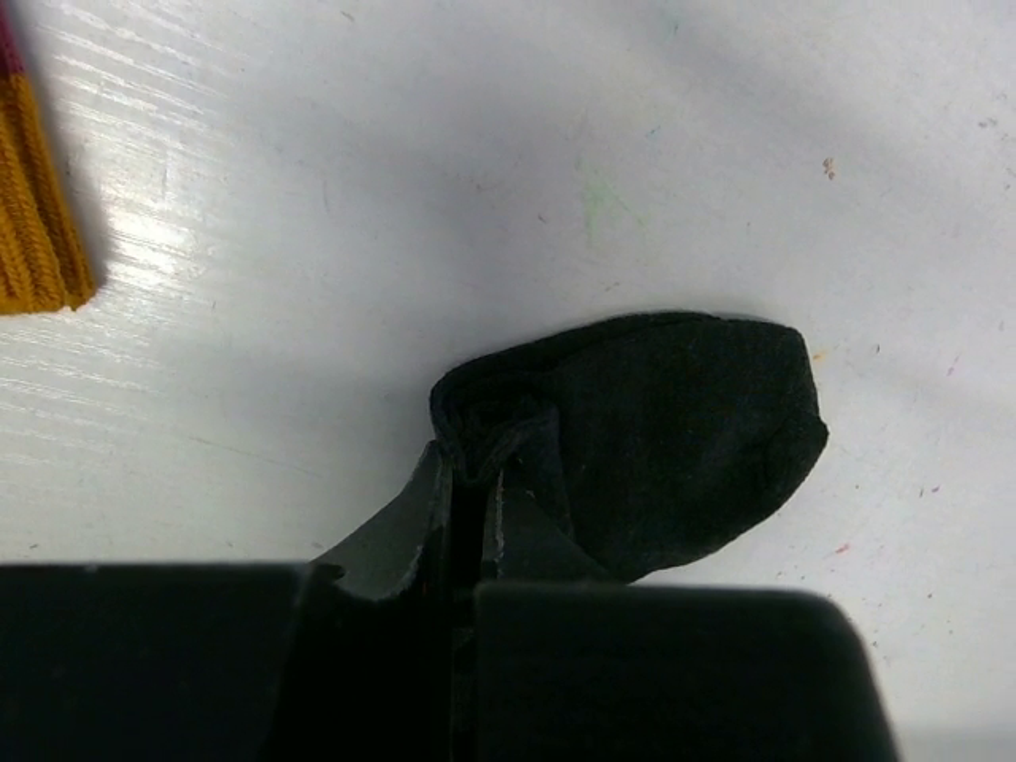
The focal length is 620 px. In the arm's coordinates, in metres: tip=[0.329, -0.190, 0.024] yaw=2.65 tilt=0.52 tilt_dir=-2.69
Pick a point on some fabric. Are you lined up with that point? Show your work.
Fabric: at (661, 432)
Going straight down, the gripper lands at: (473, 443)
Gap right in the picture ≈ 0.055 m
Gap up in the picture ≈ -0.007 m
Picture right, in the arm's axes = (cos(yaw), sin(yaw)) = (cos(2.65), sin(2.65)) = (-0.882, 0.472)
Picture up, in the arm's axes = (-sin(yaw), cos(yaw)) = (-0.472, -0.882)
Move = gap right × picture right + gap up × picture up = 0.055 × (-0.882, 0.472) + (-0.007) × (-0.472, -0.882) = (-0.045, 0.032) m
Target = tip + move = (0.329, -0.190) + (-0.045, 0.032) = (0.284, -0.158) m
Distance to move = √((-0.045)² + 0.032²) = 0.055 m
Lined up (within 0.02 m)? 0.055 ≥ 0.02, so no
